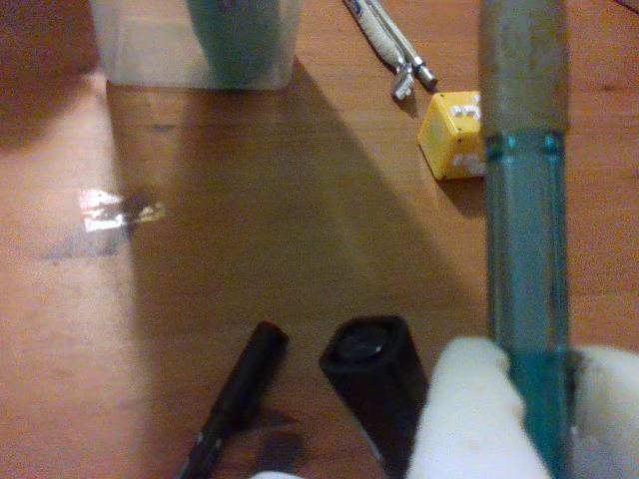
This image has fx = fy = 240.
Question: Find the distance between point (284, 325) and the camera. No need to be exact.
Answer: 14 cm

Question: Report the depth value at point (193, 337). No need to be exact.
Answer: 14 cm

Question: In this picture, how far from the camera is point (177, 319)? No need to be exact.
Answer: 14 cm

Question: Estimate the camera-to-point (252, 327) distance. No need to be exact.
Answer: 14 cm

